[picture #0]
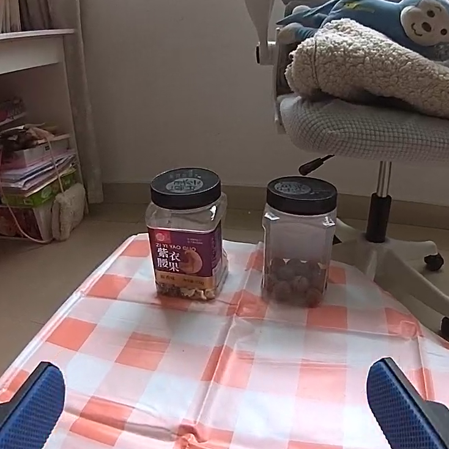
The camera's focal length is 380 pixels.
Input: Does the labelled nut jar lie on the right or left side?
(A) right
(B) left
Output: (A) right
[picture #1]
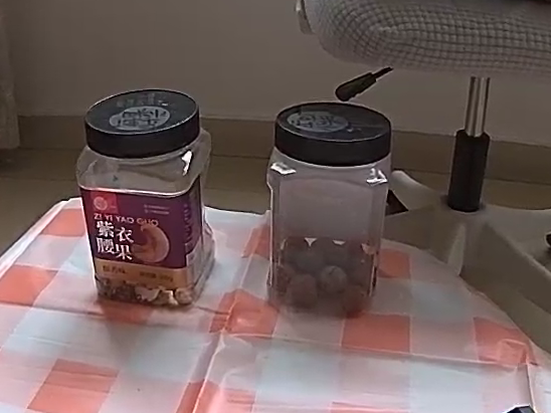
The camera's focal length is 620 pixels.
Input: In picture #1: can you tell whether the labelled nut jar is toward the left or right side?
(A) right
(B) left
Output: (B) left
